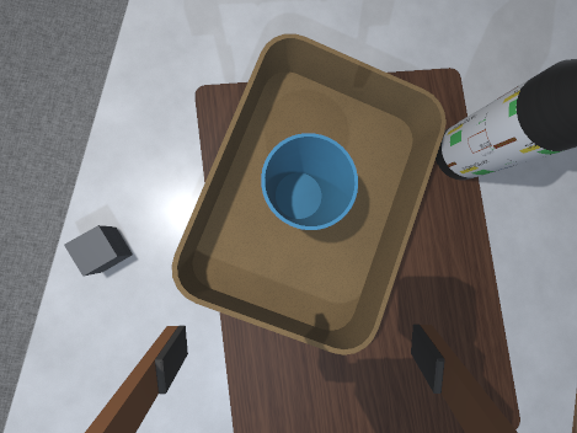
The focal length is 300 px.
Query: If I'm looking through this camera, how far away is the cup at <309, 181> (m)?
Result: Roughly 0.331 m.
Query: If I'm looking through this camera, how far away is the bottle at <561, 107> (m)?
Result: Roughly 0.209 m.
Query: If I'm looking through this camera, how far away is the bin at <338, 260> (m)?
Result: Roughly 0.331 m.
